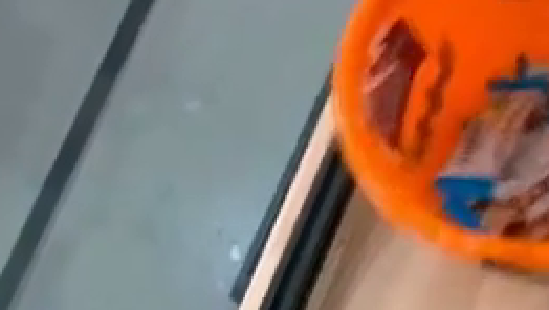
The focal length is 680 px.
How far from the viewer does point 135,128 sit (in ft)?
5.354

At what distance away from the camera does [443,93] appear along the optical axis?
14.71 inches

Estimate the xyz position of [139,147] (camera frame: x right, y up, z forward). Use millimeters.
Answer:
(-316, 14, 1607)

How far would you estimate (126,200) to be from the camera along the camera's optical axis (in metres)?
1.571

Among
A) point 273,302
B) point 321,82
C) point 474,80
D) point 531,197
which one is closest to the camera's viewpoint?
point 531,197

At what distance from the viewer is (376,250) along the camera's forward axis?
406 millimetres

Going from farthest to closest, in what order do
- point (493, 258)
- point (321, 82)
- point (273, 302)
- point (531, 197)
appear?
point (321, 82) > point (273, 302) > point (531, 197) > point (493, 258)

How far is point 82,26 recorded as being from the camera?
6.008 ft

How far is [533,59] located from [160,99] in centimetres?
132.2

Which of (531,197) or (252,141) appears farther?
(252,141)

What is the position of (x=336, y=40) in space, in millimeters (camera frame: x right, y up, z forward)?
(131, 237, 1478)

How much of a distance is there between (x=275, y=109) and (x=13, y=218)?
73.8 cm

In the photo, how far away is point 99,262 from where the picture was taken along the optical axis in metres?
1.541

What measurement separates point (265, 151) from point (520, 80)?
3.573 ft

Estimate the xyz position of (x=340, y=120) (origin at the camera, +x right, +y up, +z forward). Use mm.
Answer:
(28, 14, 294)

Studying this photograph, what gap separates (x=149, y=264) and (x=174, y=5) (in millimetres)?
647

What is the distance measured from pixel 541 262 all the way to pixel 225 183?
124.9 centimetres

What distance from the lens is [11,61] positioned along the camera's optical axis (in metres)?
1.902

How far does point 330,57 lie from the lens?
1.470 metres

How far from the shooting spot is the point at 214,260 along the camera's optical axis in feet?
4.634

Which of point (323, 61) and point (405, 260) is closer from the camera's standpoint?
point (405, 260)

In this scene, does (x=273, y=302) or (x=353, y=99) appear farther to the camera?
(x=273, y=302)

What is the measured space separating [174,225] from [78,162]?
346 mm
